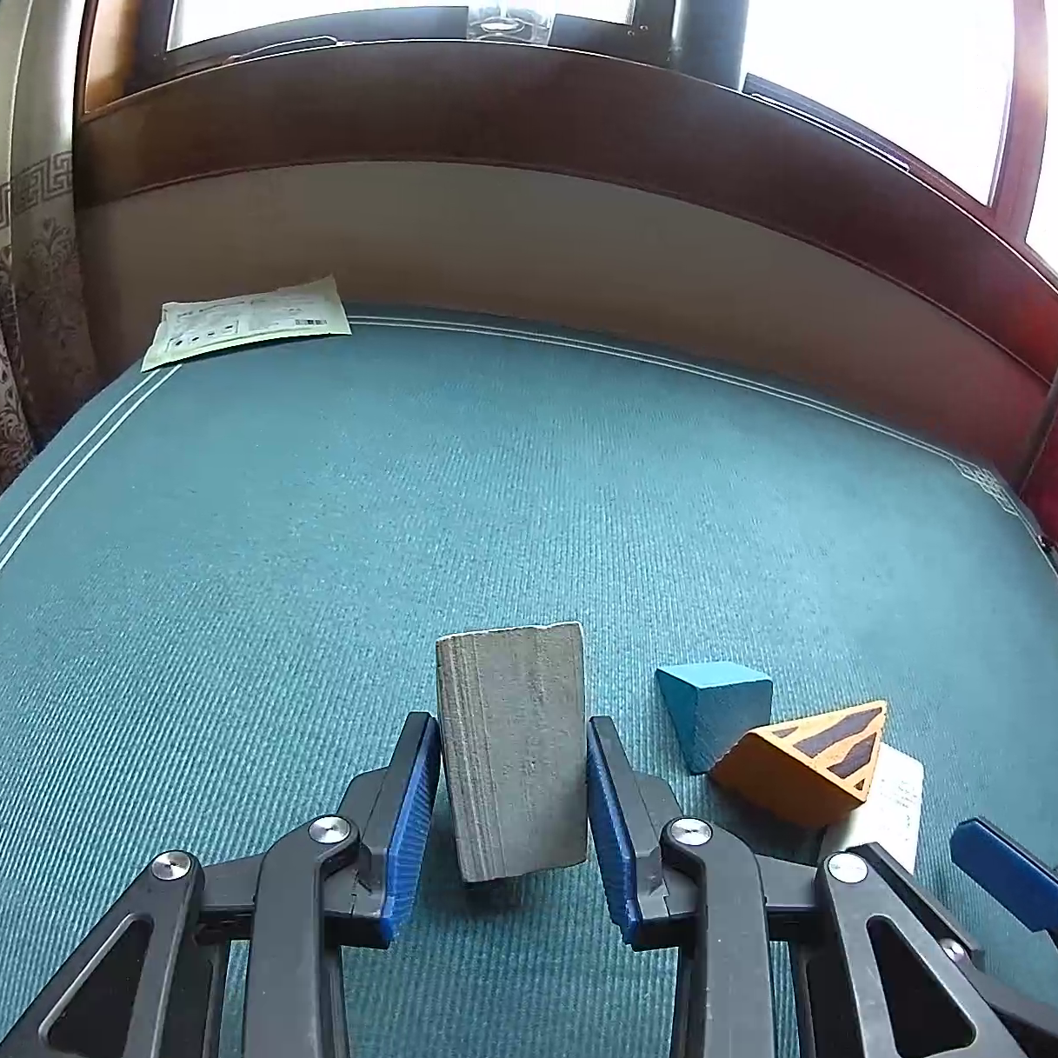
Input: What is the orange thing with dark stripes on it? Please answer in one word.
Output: Block
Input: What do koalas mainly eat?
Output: Eucalyptus leaves
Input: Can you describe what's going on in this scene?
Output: A dark gripper with blue pads is positioned around a grey block above a teal, ribbed cloth surface. A few other small pieces lie to the right, and a pale packet rests near the far left corner. Bright windows with reddish-brown wooden frames are in the background.
Input: How far off is the upright grey block at pixel (512, 748) from the object at pixel (245, 540) in inches? Return JSON.
Output: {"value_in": 5.5}
Input: Width of the upright grey block at pixel (512, 748) please. (Unit: inches) Return JSON.
Output: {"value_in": 1.1}
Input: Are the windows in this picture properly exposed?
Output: No, they are blown out to almost pure white by the bright light outside.
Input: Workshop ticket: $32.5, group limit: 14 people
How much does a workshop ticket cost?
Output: A workshop ticket costs $32.5.
